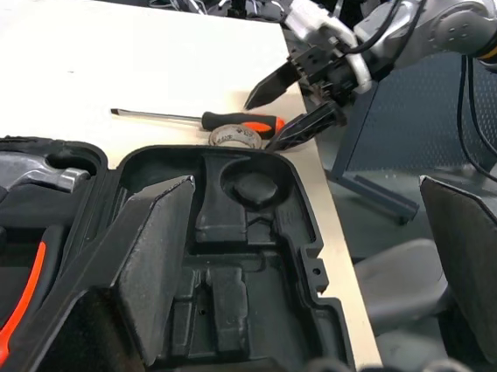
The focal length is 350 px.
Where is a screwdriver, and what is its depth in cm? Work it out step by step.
Location: (265, 125)
Endpoints: (111, 110), (281, 128)
Size in the image = sqrt((281 - 111)**2 + (128 - 110)**2) = 171 px
Physical size ~ 17.9 cm
Depth = focal length * physical size / size in the image = 350 * 17.9 / 171 = 36.6 cm
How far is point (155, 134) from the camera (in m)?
0.343
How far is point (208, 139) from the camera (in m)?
0.326
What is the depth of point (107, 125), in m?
0.343
